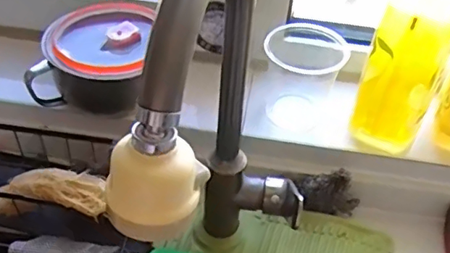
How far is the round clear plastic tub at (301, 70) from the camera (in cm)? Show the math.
Opposite edges: (302, 22), (302, 132)
Real size ≈ 13.8 cm
Size in the image = 132 − 22 = 110 px
Focal length ≈ 530 px
Depth = focal length × real size / size in the image = 530 × 13.8 / 110 = 66.5 cm
